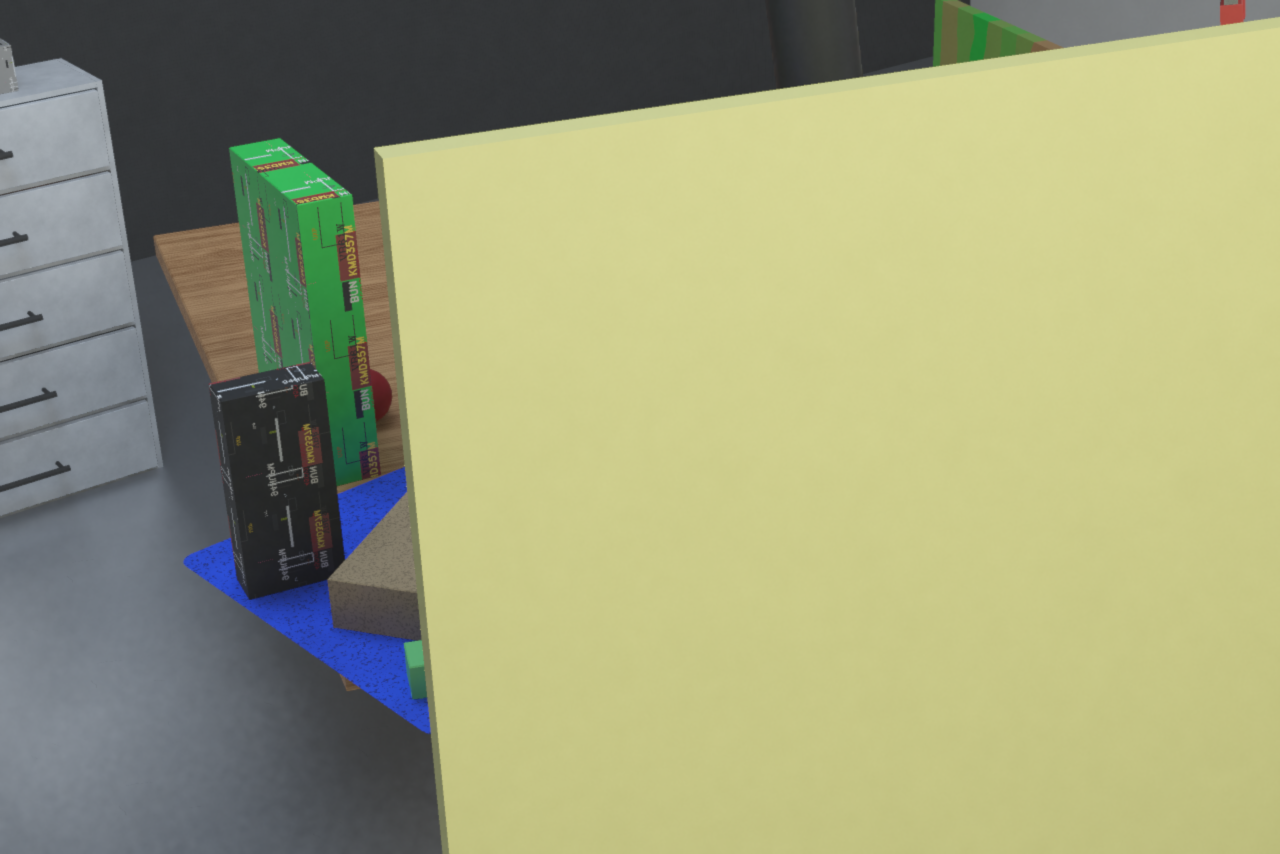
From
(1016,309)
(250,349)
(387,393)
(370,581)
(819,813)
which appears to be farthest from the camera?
(250,349)

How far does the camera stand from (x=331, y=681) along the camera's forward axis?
2812mm

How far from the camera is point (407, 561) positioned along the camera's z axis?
161.8 cm

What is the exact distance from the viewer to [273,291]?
1852 millimetres

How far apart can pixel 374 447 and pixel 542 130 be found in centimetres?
84.4

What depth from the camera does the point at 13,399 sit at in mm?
3219

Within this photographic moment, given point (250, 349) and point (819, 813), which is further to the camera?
point (250, 349)

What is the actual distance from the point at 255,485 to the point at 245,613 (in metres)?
1.418

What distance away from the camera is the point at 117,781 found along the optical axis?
2613 mm

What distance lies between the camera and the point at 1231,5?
1882 millimetres

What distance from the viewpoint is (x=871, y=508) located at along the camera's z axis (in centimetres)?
122.2

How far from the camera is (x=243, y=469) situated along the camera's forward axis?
161.0 centimetres

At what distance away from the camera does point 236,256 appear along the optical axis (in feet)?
7.875

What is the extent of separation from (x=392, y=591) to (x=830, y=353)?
0.553 m

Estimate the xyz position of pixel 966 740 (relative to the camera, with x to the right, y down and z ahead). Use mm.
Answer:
(224, 215, 1333)

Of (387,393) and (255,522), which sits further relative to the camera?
(387,393)

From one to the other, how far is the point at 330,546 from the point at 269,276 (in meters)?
0.315

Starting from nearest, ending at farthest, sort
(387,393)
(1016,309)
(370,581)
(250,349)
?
(1016,309) → (370,581) → (387,393) → (250,349)

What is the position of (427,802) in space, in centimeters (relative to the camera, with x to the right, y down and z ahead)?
(-27.9, 49.3, 254.9)

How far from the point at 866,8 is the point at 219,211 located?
6.509ft

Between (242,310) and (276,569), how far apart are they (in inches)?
25.73

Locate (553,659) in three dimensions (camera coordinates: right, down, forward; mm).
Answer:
(-53, 141, 1182)

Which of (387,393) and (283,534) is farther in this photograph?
(387,393)
